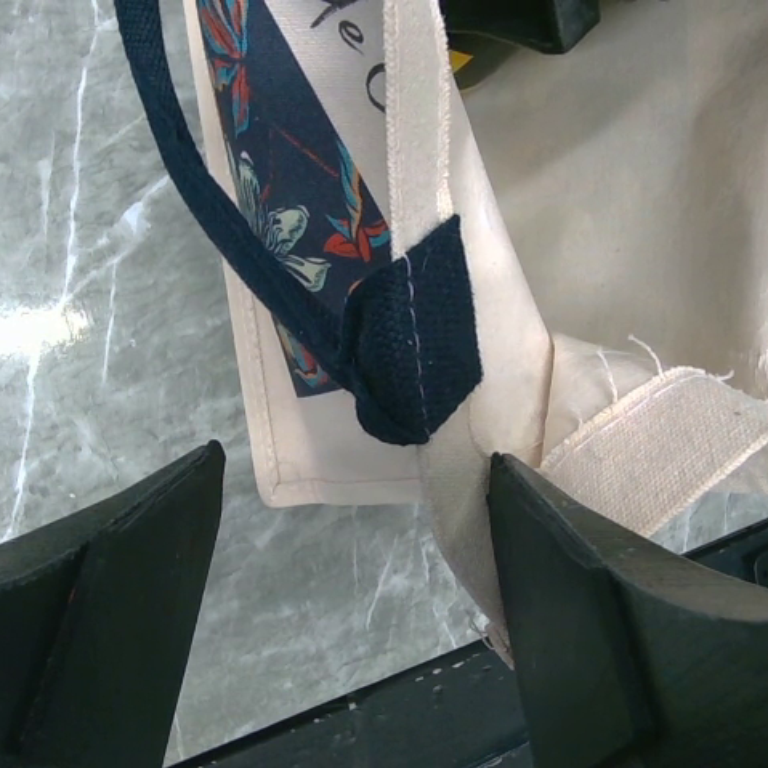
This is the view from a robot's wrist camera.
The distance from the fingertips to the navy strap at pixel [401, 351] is 4.4 cm.
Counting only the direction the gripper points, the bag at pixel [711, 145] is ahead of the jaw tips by 12.5 cm.
